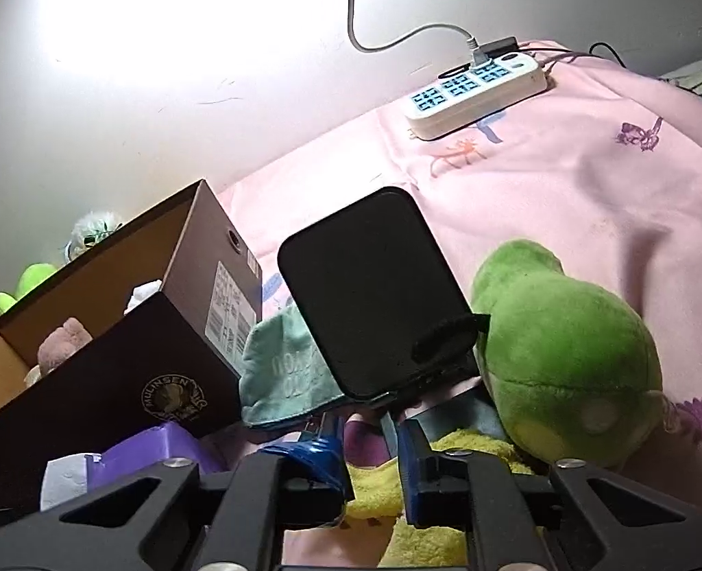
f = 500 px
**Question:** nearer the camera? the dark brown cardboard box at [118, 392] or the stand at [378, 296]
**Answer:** the stand

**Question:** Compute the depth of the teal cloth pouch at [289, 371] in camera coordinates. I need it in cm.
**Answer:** 33.1 cm

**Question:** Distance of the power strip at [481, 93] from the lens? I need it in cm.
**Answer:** 53.3 cm

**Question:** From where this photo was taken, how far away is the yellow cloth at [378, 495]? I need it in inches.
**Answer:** 8.4 in

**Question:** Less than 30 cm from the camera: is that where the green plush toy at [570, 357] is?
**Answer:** yep

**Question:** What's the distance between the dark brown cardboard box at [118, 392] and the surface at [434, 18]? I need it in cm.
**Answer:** 64.9 cm

